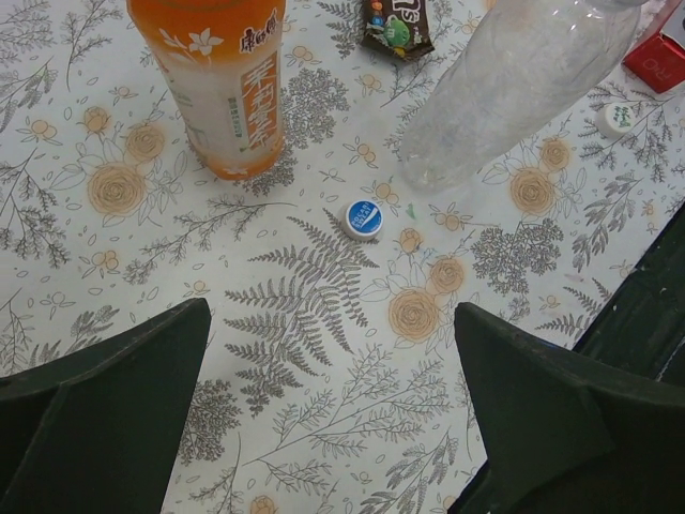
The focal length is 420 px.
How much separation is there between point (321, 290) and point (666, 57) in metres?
0.353

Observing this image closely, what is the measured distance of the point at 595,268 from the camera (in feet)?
1.137

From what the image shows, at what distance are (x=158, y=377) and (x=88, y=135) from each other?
0.876 feet

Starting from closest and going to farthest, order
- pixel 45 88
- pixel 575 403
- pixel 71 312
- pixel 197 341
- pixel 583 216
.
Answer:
pixel 575 403, pixel 197 341, pixel 71 312, pixel 45 88, pixel 583 216

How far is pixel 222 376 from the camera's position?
293 millimetres

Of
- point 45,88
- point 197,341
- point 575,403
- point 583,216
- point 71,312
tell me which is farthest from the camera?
point 583,216

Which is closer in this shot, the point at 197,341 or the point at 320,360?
the point at 197,341

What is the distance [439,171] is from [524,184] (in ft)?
0.324

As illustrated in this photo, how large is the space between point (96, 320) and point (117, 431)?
0.752 feet

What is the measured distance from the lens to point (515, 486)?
105 millimetres

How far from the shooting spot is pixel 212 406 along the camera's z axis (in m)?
0.289

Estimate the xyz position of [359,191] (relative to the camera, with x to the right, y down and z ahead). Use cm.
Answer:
(1.9, -5.4, 32.7)

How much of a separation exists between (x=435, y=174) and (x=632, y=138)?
0.210 metres

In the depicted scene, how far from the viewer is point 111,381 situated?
0.087m

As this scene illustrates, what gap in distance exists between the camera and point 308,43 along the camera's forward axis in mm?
340

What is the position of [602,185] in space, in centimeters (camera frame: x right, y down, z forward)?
(23.2, -6.5, 35.9)

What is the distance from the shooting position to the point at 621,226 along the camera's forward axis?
356 mm

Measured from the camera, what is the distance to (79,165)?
0.987 ft

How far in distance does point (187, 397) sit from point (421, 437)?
224 mm

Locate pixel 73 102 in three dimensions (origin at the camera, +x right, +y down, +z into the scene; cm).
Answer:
(-19.3, -11.7, 30.7)

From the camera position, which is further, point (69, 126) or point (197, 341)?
point (69, 126)

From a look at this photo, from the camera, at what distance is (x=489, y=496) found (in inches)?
12.20

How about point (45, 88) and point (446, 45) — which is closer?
point (45, 88)
